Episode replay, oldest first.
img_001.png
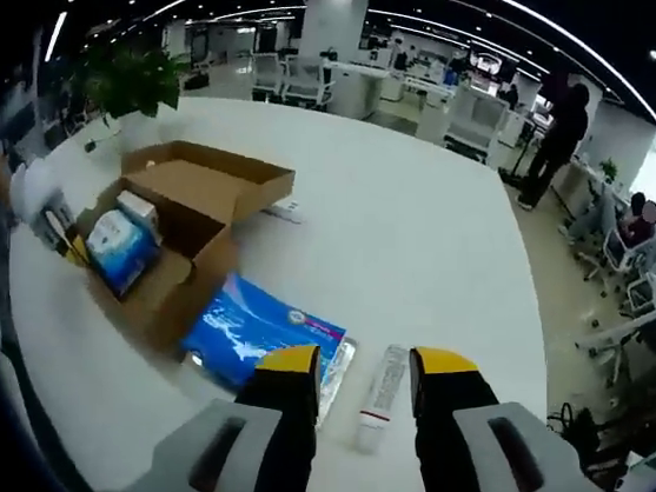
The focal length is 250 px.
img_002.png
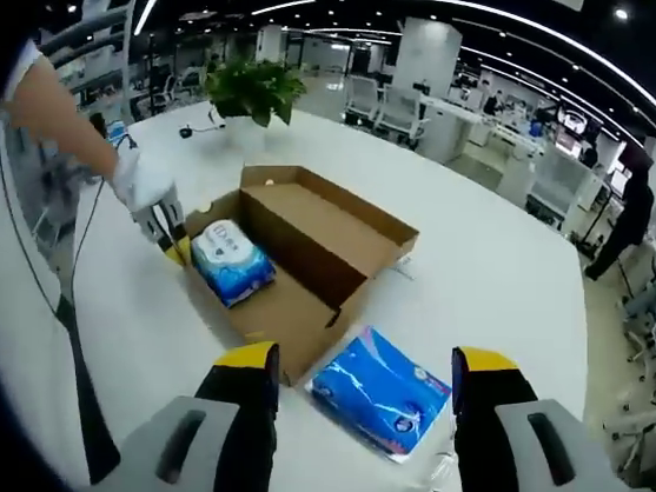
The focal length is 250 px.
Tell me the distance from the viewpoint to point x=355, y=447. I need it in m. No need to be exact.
~0.22 m.
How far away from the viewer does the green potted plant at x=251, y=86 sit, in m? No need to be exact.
~0.60 m.
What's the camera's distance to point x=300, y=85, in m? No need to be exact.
~0.68 m.
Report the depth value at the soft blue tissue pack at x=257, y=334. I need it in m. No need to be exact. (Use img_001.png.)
~0.20 m.
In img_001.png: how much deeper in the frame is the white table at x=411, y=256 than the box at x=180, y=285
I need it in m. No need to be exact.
~0.18 m.
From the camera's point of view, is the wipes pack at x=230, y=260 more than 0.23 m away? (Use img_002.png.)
Yes.
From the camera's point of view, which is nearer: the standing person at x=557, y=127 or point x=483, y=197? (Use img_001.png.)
Point x=483, y=197.
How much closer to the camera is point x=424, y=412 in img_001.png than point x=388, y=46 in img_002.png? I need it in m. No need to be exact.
4.16 m.
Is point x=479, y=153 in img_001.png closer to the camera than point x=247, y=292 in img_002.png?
No.
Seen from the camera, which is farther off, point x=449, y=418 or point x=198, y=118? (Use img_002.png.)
Point x=198, y=118.
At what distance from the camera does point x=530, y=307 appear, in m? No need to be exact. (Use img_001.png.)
~0.32 m.
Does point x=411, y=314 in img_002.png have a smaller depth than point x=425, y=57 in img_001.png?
Yes.
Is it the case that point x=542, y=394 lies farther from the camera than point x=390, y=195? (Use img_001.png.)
No.
